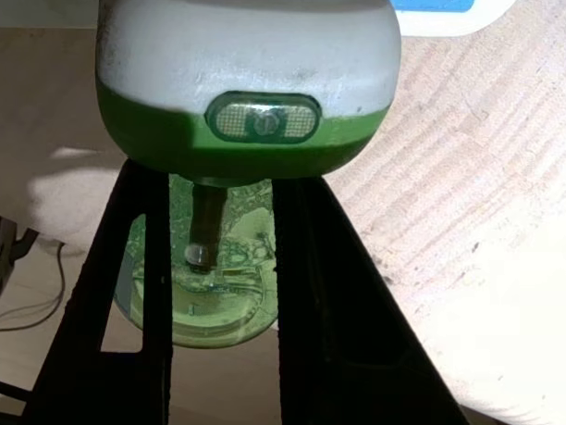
Depth-wise, the surface at (545,343) exceeds the surface at (307,165) by 26 centimetres.
Measured from the camera, the closer of the surface at (420,87) and the surface at (349,60) is the surface at (349,60).
A string stretched from the surface at (349,60) to the surface at (124,35) would measure 3 centimetres.
Measured from the camera, the surface at (204,72) is 9 centimetres away.
The segment joining the surface at (343,23) and the surface at (204,72) has a length of 2 centimetres.
The distance from the camera to the surface at (343,23) is 9 centimetres.
The camera's distance to the surface at (124,35) comes out to 9 centimetres.
